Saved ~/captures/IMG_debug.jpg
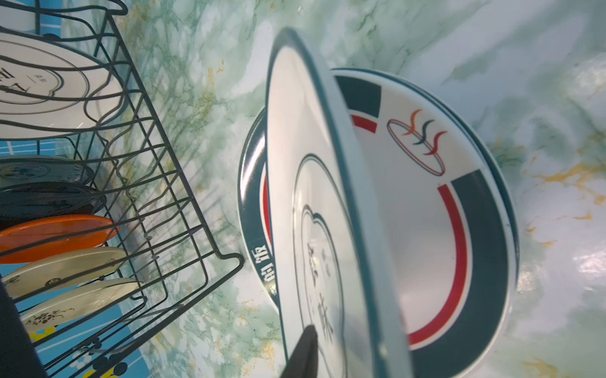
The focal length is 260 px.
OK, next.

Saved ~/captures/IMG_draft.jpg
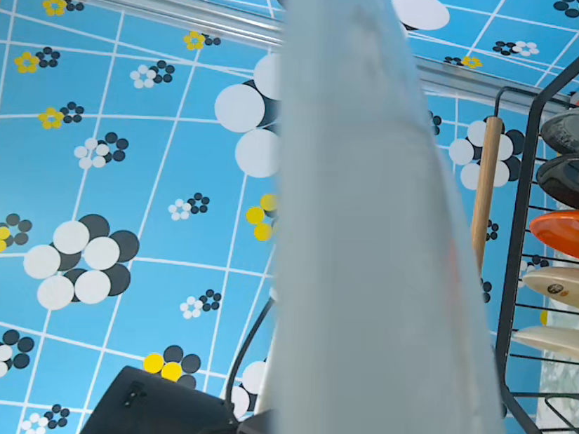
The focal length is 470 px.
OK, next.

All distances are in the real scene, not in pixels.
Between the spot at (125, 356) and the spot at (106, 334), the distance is 0.043m.
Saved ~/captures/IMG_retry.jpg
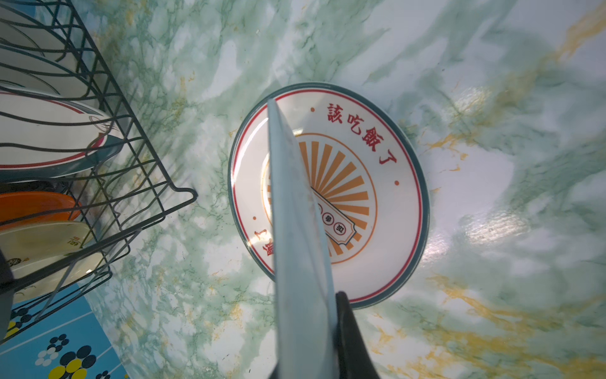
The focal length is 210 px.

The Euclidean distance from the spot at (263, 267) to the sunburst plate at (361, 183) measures 0.130m.
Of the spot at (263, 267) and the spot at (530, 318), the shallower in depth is the spot at (530, 318).
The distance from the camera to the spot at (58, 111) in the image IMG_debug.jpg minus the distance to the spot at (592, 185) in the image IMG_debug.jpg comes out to 0.263m.
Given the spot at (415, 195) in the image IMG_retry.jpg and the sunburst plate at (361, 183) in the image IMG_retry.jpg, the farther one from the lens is the sunburst plate at (361, 183) in the image IMG_retry.jpg.
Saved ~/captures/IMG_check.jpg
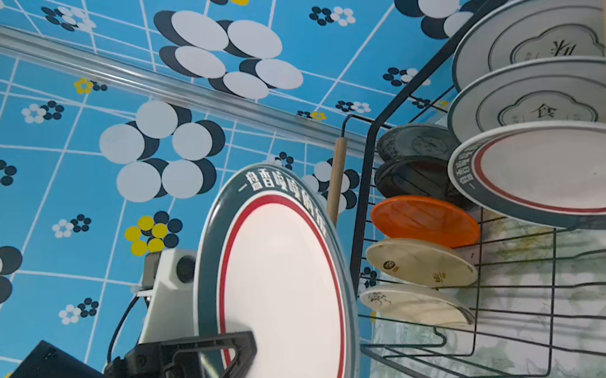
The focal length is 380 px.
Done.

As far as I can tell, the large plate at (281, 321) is 0.251m from the camera.
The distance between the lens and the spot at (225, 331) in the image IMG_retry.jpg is 0.313m.
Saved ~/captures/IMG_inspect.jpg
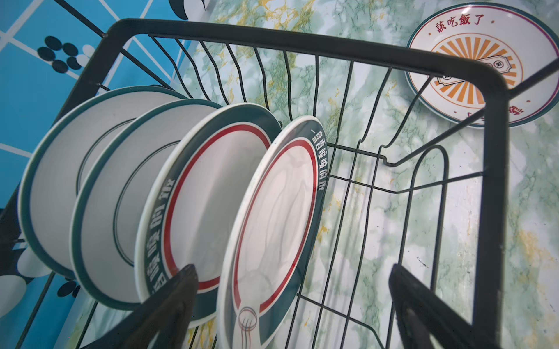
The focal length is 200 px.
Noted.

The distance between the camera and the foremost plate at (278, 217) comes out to 0.166m.
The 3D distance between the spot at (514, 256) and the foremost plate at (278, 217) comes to 0.261m.
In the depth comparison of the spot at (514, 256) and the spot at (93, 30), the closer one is the spot at (514, 256).
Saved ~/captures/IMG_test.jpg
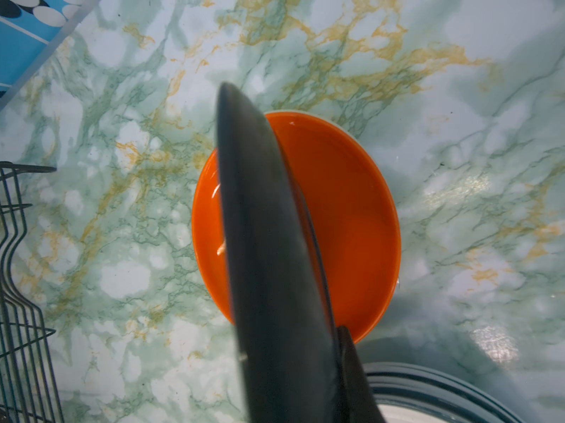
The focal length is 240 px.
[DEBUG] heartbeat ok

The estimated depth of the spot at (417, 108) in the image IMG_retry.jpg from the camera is 0.142m.
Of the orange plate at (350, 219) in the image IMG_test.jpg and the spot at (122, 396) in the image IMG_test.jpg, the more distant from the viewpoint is the spot at (122, 396) in the image IMG_test.jpg.
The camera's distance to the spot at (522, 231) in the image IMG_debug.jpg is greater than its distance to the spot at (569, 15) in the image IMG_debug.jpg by 0.025m.
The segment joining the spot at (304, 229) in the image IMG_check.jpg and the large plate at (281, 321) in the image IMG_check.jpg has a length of 0.065m.
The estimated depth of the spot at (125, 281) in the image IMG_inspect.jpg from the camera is 0.148m.
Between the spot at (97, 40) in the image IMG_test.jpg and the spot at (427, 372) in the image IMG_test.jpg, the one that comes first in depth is the spot at (427, 372) in the image IMG_test.jpg.
